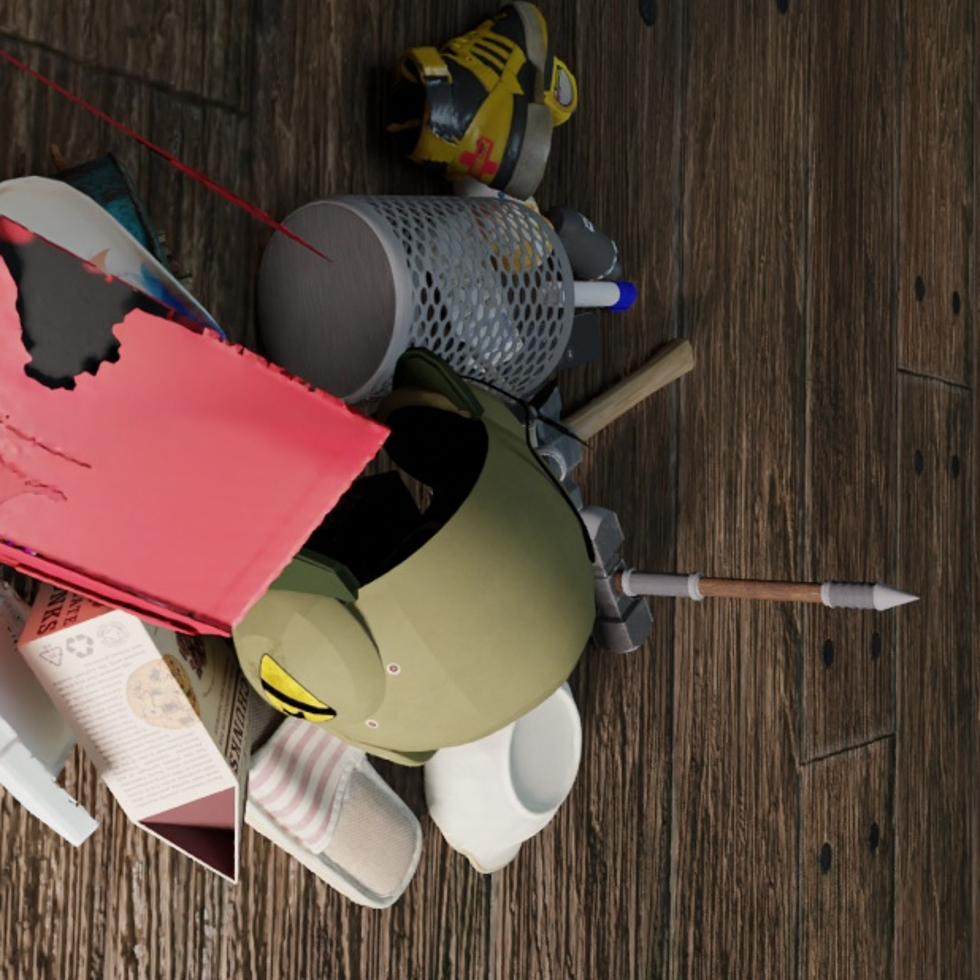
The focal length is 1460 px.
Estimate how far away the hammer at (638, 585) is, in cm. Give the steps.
Edges: (580, 515), (909, 604)
True size across the view ≈ 29.7 cm
Size in the image = √((909 - 580)² + (604 - 515)²) = 341 px
Distance from the camera = focal length · true size / size in the image = 1460 · 29.7 / 341 = 127.2 cm
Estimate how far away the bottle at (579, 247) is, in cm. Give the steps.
Edges: (567, 206), (601, 280)
True size across the view ≈ 7.4 cm
Size in the image = √((601 - 567)² + (280 - 206)²) = 81 px
Distance from the camera = focal length · true size / size in the image = 1460 · 7.4 / 81 = 133.4 cm
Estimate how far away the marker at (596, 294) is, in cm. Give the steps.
Edges: (563, 290), (638, 292)
True size across the view ≈ 7.0 cm
Size in the image = √((638 - 563)² + (292 - 290)²) = 75 px
Distance from the camera = focal length · true size / size in the image = 1460 · 7.0 / 75 = 136.3 cm
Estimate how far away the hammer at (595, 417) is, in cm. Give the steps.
Edges: (541, 461), (692, 345)
True size across the view ≈ 17.9 cm
Size in the image = √((692 - 541)² + (461 - 345)²) = 190 px
Distance from the camera = focal length · true size / size in the image = 1460 · 17.9 / 190 = 137.5 cm
